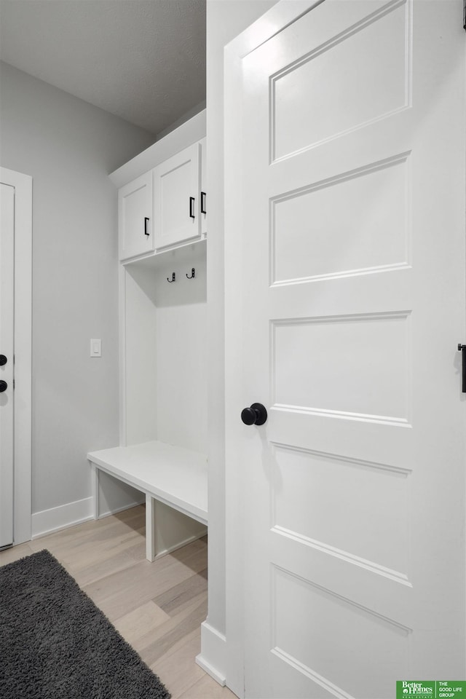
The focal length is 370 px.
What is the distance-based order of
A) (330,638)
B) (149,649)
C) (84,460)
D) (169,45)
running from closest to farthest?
(330,638)
(149,649)
(169,45)
(84,460)

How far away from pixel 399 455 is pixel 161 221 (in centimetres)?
188

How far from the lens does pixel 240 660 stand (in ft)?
3.92

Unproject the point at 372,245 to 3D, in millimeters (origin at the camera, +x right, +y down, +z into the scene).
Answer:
(344, -256, 907)

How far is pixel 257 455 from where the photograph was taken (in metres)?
1.15

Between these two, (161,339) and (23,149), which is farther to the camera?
(161,339)

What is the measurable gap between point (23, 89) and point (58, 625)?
2.78 m

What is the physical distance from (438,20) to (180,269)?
1.92m

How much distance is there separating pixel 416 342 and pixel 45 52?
2446mm

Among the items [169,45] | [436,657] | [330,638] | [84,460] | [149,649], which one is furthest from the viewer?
[84,460]

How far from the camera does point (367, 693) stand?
93cm

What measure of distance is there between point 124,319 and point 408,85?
7.04 feet

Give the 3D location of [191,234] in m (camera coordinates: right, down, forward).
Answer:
(-0.23, -0.63, 2.01)

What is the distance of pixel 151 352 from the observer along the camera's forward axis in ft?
9.00

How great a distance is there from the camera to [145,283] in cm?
270

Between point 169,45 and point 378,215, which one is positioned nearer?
point 378,215

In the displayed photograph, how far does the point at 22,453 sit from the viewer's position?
7.07ft

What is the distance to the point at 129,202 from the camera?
2.50 meters

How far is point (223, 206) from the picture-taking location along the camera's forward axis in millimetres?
1274

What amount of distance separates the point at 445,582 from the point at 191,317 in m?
1.97

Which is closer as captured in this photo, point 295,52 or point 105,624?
point 295,52

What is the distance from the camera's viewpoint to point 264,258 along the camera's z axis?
111 centimetres

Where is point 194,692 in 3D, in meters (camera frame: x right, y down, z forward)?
(-0.13, 1.14, 1.23)
